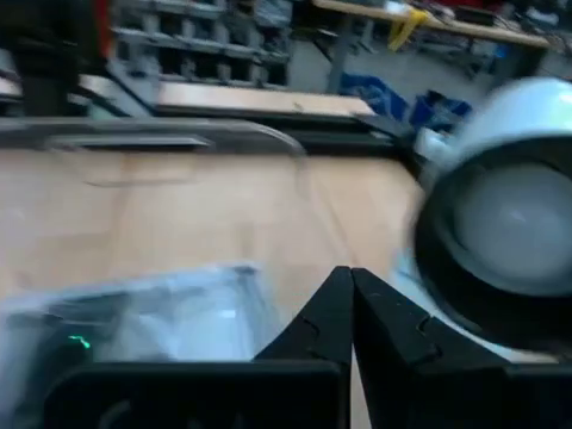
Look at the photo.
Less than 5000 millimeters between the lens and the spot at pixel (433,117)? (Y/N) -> Y
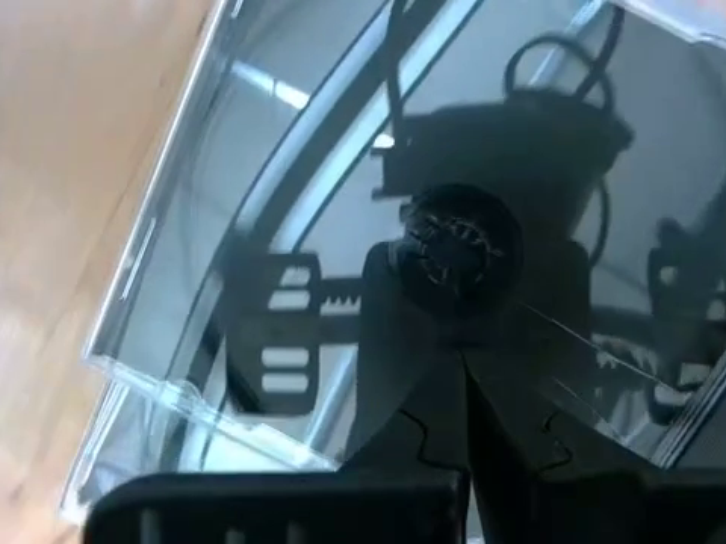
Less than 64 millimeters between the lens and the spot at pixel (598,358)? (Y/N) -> N
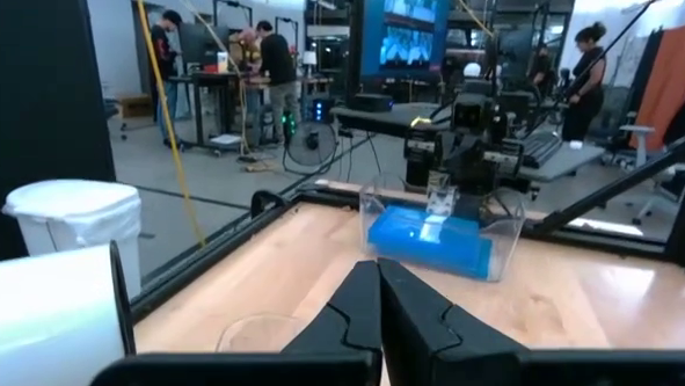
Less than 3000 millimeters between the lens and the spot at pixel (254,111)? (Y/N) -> N
